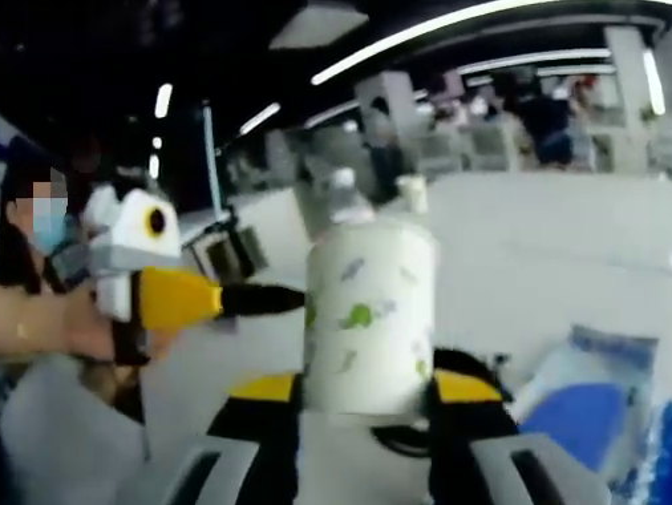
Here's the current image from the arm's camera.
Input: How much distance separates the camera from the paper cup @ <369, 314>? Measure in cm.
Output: Around 9.8 cm.
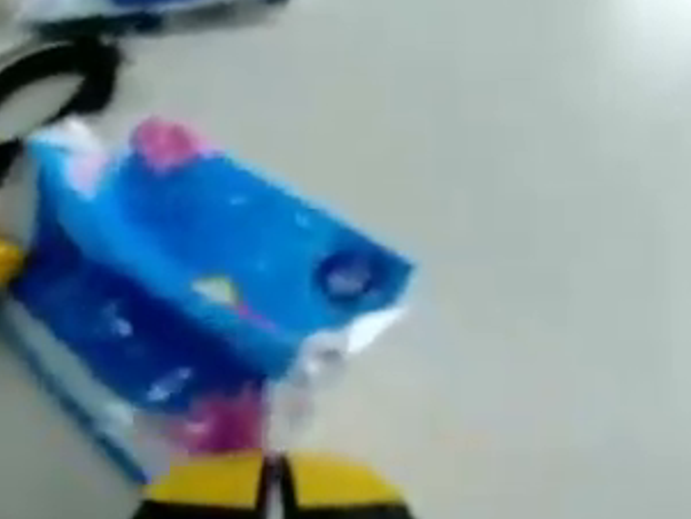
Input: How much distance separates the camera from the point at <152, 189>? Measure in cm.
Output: Around 16.3 cm.
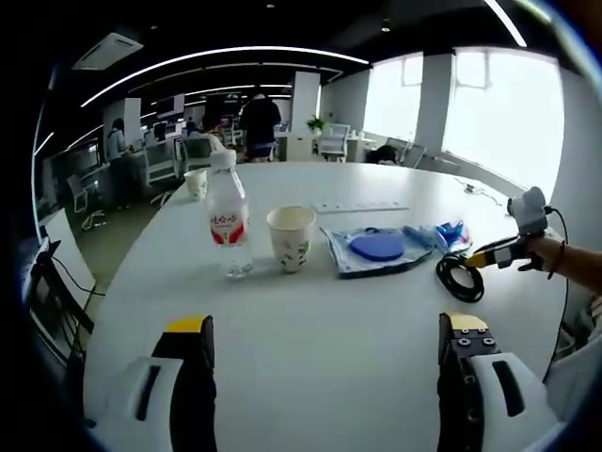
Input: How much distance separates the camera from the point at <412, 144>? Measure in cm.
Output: Around 210.6 cm.
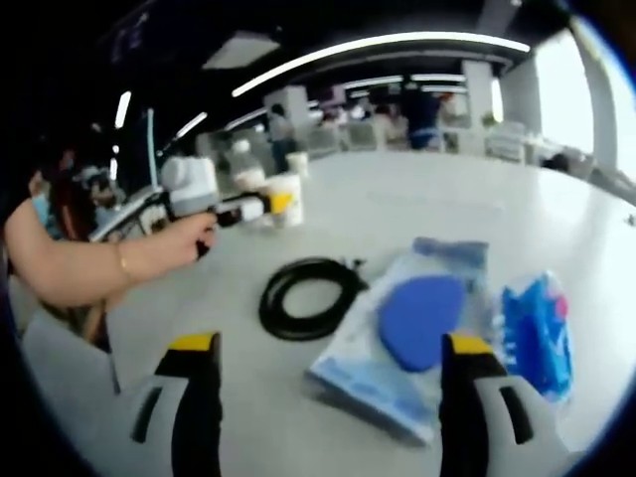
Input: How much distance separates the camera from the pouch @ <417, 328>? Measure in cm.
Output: Around 15.5 cm.
